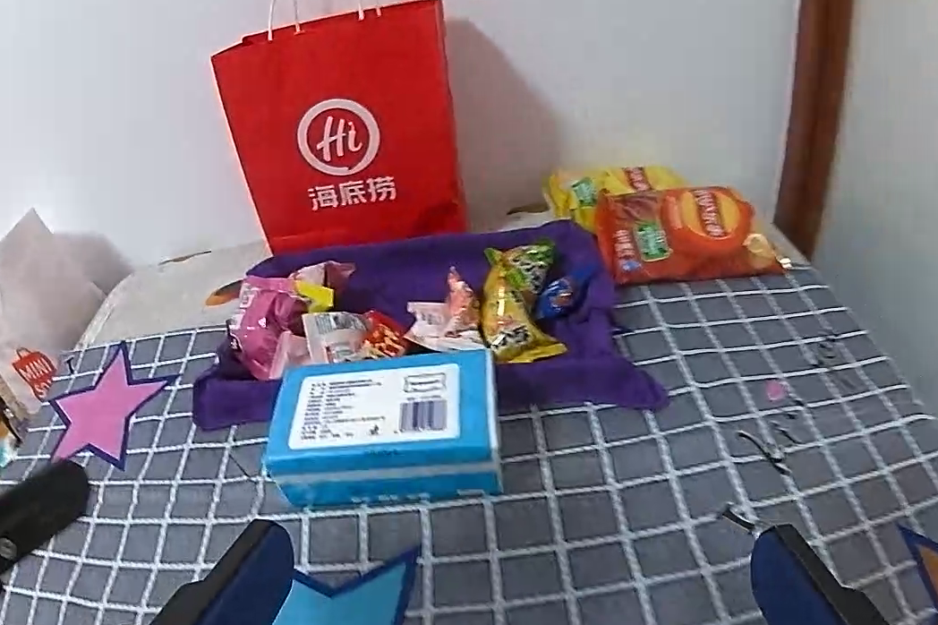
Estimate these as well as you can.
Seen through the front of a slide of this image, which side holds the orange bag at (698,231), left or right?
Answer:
right
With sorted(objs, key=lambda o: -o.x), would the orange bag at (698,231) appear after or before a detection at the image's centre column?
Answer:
before
